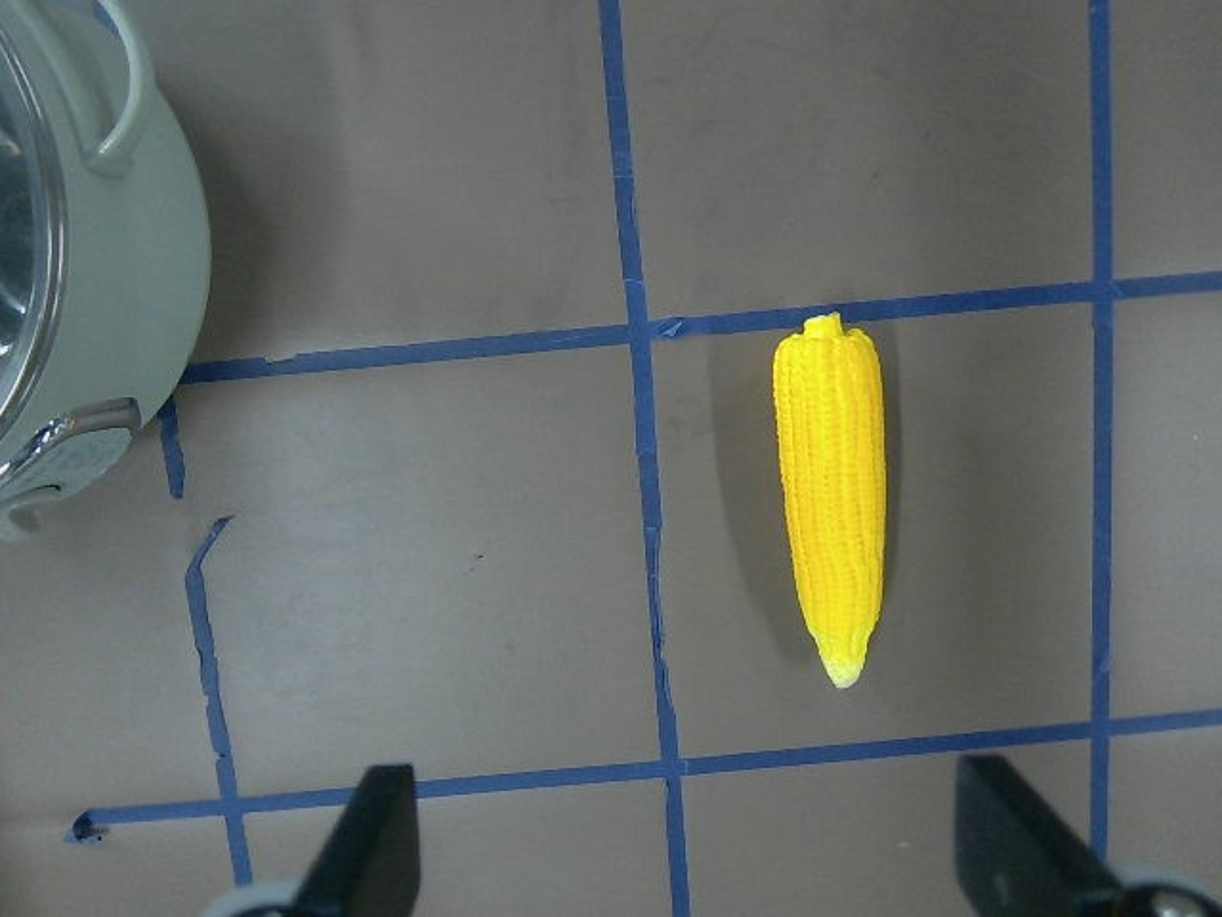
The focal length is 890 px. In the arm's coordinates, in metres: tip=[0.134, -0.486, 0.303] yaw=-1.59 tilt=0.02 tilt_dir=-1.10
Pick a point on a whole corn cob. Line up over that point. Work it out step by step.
Whole corn cob: pixel (825, 367)
Spot straight below the gripper: (633, 515)
Gap right in the image ~ 0.089 m
Gap up in the image ~ 0.075 m
Image right, in the arm's axes = (cos(yaw), sin(yaw)) = (cos(-1.59), sin(-1.59)) = (-0.019, -1.000)
Image up, in the arm's axes = (-sin(yaw), cos(yaw)) = (1.000, -0.019)
Move = gap right * image right + gap up * image up = 0.089 * (-0.019, -1.000) + 0.075 * (1.000, -0.019) = (0.073, -0.090) m
Goal = tip + move = (0.134, -0.486) + (0.073, -0.090) = (0.207, -0.576) m
Distance to move = sqrt(0.073**2 + (-0.090)**2) = 0.116 m
Lined up to begin with (within 0.02 m)? 0.116 >= 0.02, so no
